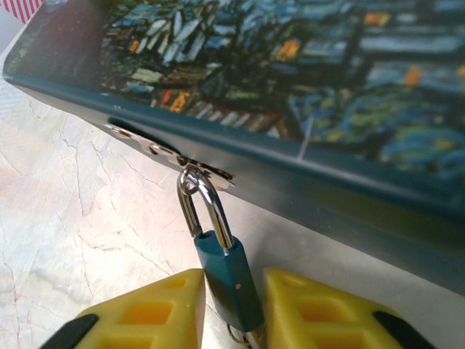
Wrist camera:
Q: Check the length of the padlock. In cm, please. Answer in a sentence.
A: Measured end to end, the padlock is approximately 5.3 centimeters.
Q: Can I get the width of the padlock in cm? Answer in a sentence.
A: Side to side, the width of the padlock is about 1.4 centimeters.
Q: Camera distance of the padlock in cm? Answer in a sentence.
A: The depth of the padlock is 8.3 centimeters.
